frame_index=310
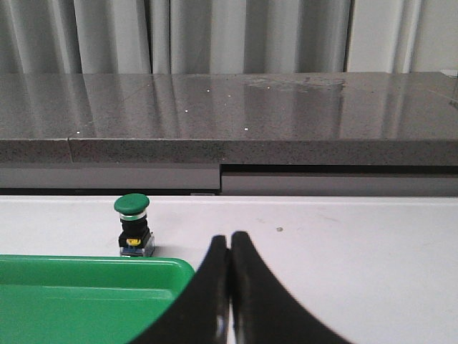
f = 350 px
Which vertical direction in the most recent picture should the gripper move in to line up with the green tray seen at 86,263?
down

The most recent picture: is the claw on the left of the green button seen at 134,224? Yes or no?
no

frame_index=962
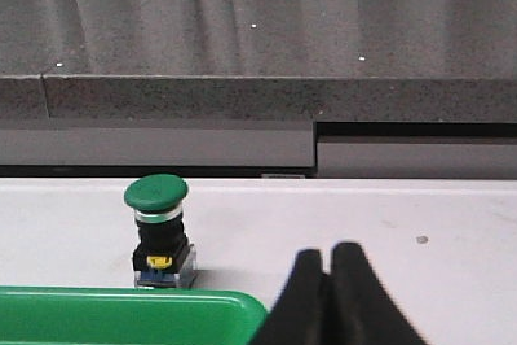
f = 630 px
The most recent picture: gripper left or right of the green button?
right

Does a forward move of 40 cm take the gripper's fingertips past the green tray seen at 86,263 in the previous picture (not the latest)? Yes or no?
yes

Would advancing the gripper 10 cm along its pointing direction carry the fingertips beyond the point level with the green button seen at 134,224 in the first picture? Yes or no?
no

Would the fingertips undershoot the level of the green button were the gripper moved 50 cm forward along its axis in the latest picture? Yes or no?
no

